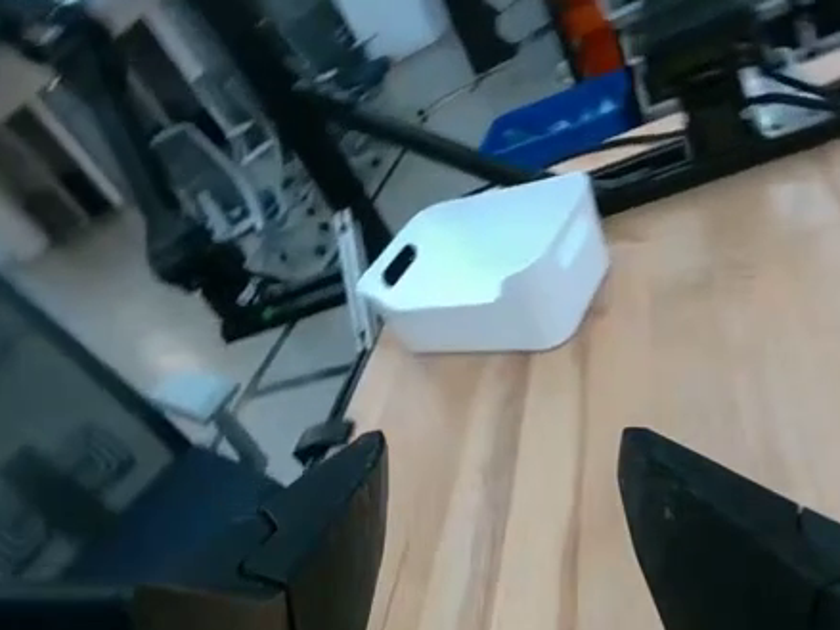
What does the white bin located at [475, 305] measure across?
About 207 mm across.
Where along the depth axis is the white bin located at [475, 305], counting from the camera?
That's 482 mm.
